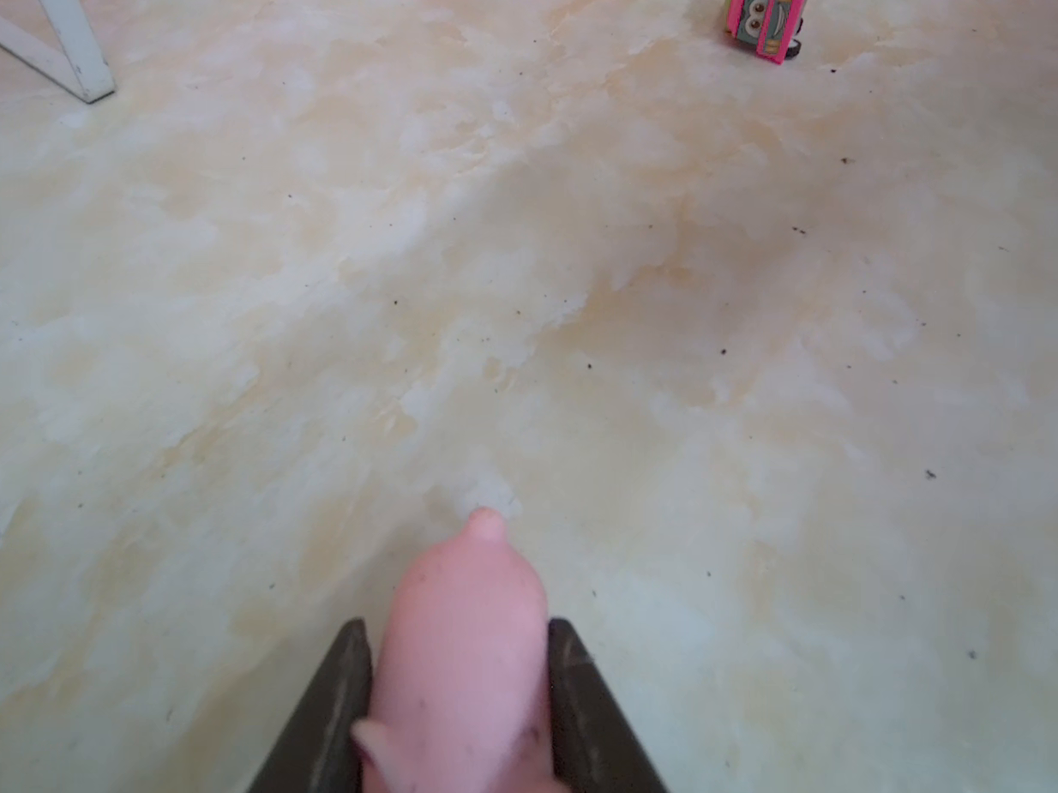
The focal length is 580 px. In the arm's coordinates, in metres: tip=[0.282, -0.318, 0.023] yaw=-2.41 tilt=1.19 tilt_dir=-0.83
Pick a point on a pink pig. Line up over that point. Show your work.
Pink pig: pixel (459, 703)
Spot straight below the gripper: (450, 647)
Gap right in the image ≈ 0.001 m
Gap up in the image ≈ -0.009 m
Image right, in the arm's axes = (cos(yaw), sin(yaw)) = (cos(-2.41), sin(-2.41)) = (-0.744, -0.668)
Image up, in the arm's axes = (-sin(yaw), cos(yaw)) = (0.668, -0.744)
Move = gap right * image right + gap up * image up = 0.001 * (-0.744, -0.668) + (-0.009) * (0.668, -0.744) = (-0.007, 0.006) m
Target = tip + move = (0.282, -0.318) + (-0.007, 0.006) = (0.275, -0.312) m
Distance to move = sqrt((-0.007)^2 + 0.006^2) = 0.009 m
Lined up before moving (within 0.02 m)? 0.009 < 0.02, so yes
